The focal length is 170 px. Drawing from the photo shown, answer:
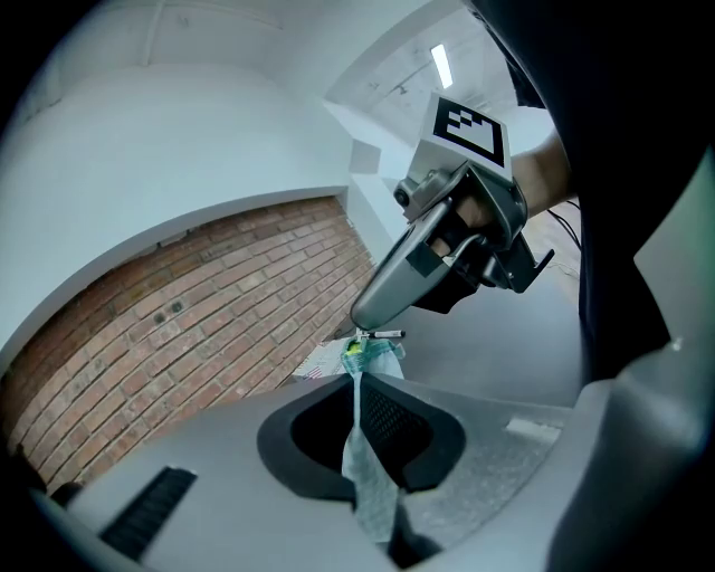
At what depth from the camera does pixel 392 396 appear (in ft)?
0.248

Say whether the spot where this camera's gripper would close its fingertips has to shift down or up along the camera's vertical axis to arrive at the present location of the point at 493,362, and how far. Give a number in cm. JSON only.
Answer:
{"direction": "down", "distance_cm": 7.1}

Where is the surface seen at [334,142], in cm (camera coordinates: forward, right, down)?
(85.3, -14.4, -89.8)

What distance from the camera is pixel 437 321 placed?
16.56 inches

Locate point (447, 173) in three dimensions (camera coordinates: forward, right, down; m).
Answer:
(0.095, 0.061, -0.078)

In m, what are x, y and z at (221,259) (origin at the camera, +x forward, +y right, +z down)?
(0.536, -0.514, -0.106)

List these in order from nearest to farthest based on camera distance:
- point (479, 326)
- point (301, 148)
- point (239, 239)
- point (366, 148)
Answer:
point (479, 326)
point (239, 239)
point (301, 148)
point (366, 148)

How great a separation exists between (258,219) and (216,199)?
0.239 m

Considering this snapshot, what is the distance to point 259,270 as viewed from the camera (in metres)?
0.631

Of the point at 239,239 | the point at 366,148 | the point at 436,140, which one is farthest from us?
the point at 366,148

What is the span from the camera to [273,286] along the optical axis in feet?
2.145

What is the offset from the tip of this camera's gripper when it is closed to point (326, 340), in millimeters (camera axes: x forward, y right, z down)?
(613, -146, 179)

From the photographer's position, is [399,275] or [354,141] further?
[354,141]

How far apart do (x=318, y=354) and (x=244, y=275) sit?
41.5 cm

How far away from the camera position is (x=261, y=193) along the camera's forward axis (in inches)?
22.31

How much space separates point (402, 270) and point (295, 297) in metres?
0.679

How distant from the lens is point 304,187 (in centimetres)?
72.0

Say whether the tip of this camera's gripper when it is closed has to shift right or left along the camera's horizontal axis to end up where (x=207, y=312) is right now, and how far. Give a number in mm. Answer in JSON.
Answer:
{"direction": "left", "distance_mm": 520}

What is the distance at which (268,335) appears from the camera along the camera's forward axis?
1.928ft

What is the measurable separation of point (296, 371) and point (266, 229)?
610mm

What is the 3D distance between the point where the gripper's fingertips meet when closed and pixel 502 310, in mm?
371

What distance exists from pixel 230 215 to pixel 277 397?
0.749 m

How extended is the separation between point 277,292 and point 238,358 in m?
0.294

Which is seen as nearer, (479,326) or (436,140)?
(436,140)

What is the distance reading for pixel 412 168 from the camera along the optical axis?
0.115 metres

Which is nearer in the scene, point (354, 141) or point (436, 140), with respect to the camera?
point (436, 140)

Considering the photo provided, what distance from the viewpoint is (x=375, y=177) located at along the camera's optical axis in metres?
1.157
